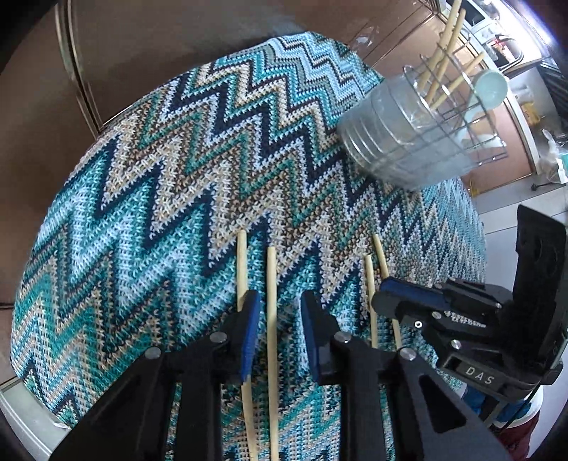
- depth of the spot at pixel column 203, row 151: 13 centimeters
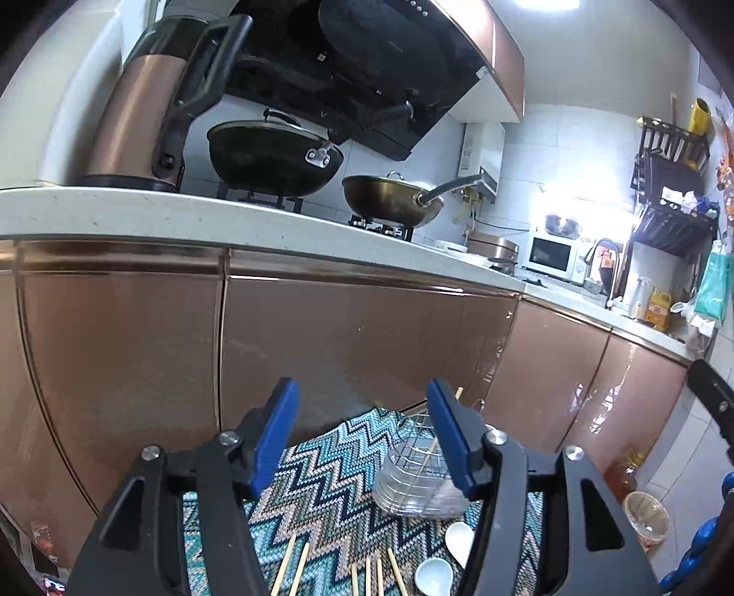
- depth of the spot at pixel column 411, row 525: 29 centimeters
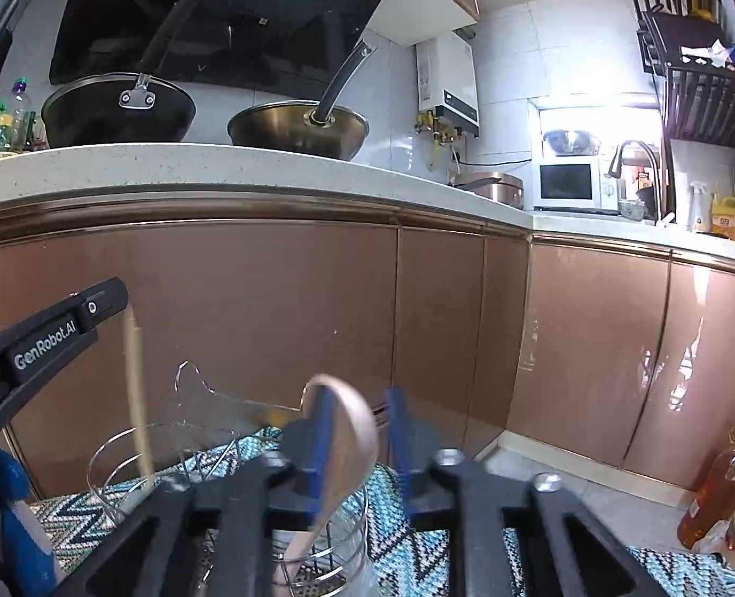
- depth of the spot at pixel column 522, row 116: 131 centimeters
